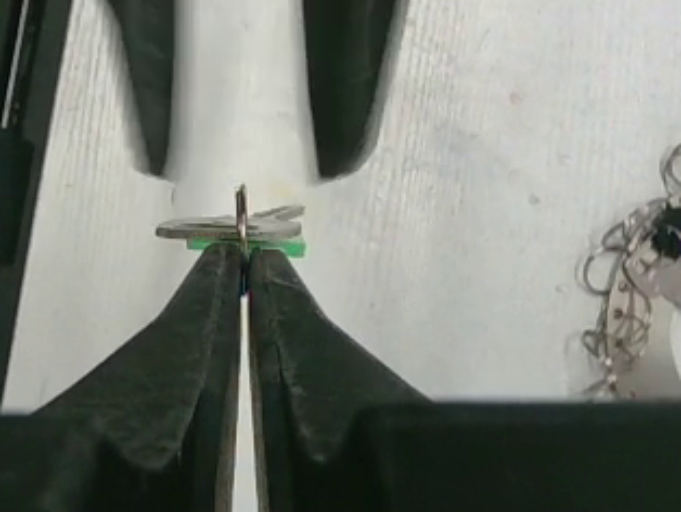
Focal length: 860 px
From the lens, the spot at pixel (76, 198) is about 34.9 centimetres away.
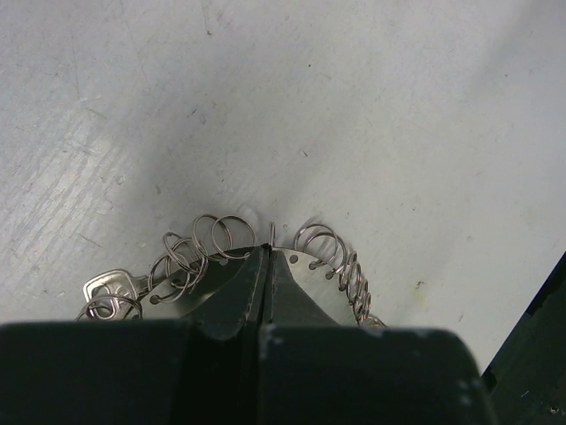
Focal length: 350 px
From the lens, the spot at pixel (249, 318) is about 7.9 centimetres away.
